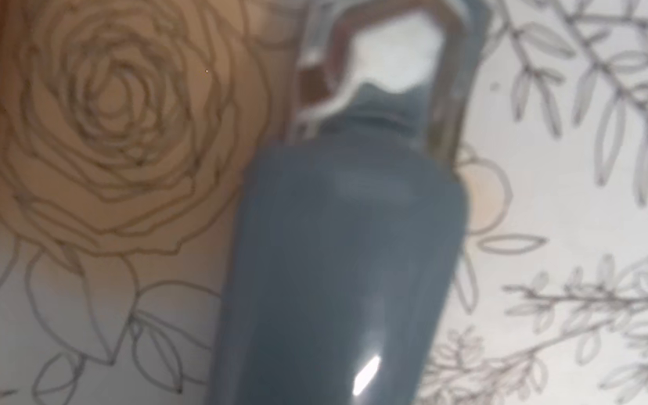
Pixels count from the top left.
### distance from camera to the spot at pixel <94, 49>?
Approximately 6.2 cm.

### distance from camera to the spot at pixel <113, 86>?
Approximately 6.4 cm.

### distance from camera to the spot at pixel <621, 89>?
Approximately 7.3 cm.

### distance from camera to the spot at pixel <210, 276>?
Approximately 7.1 cm.

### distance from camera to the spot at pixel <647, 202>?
Approximately 7.8 cm.

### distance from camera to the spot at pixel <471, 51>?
Approximately 6.9 cm.

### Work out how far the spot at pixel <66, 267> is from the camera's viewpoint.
Somewhere near 6.8 cm.

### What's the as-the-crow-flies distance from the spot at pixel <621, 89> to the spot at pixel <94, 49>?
Around 6.4 cm, point to point.

